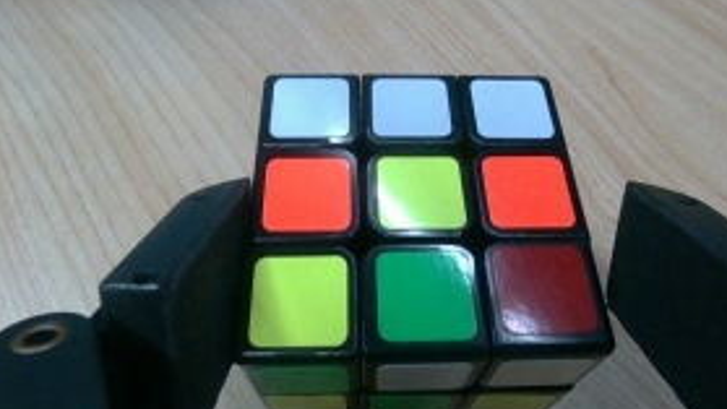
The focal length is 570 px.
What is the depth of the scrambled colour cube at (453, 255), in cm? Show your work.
Real size ~ 4.9 cm
Opposite edges: (251, 255), (590, 255)
Apparent size = 590 - 251 = 339 px
Depth = focal length * real size / apparent size = 570 * 4.9 / 339 = 8.2 cm
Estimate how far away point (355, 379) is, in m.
0.08
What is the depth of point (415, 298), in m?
0.08
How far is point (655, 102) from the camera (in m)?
0.18
